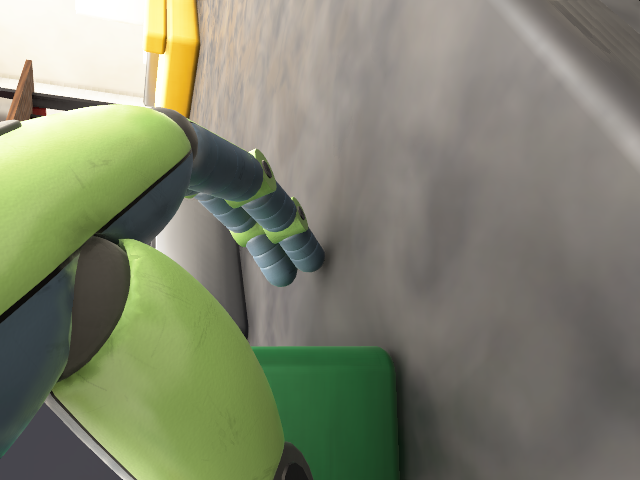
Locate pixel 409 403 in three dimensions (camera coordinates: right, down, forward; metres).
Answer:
(0.026, 0.047, 0.157)

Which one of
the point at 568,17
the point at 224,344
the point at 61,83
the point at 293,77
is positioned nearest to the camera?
the point at 224,344

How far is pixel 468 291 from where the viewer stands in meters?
0.13

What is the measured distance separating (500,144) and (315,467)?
9.7cm

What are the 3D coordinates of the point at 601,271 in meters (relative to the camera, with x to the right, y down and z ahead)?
(0.050, 0.006, 0.097)

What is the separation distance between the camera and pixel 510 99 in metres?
0.12

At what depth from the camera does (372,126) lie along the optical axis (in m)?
0.19

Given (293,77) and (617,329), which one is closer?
(617,329)

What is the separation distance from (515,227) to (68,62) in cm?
392.8

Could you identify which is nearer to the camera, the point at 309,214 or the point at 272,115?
the point at 309,214

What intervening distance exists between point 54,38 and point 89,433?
3874mm

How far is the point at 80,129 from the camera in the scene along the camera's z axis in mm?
92

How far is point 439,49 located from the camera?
0.15 metres

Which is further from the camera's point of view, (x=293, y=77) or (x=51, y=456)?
(x=51, y=456)

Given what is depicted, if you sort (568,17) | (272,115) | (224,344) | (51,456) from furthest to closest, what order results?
(51,456) → (272,115) → (568,17) → (224,344)

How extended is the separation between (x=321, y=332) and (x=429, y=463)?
0.09 metres

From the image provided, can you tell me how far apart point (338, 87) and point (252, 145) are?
0.540ft

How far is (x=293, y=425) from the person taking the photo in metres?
0.15

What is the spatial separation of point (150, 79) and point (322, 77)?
831mm

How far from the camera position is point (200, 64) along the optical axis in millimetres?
731

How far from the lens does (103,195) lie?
3.31 inches

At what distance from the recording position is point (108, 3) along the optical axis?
1.64 meters

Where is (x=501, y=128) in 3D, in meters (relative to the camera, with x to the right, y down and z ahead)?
(0.042, -0.026, 0.125)
